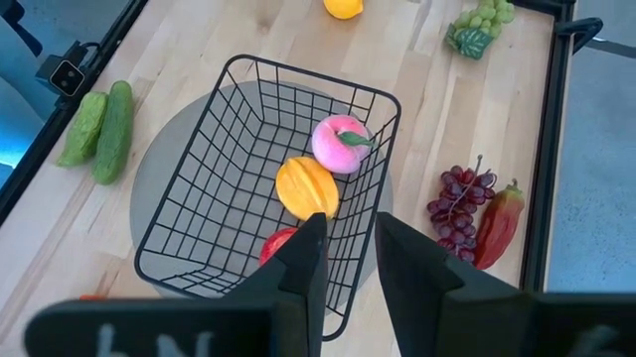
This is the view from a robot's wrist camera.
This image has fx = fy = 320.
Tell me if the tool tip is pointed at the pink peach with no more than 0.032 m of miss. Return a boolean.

False

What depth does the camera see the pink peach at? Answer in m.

0.41 m.

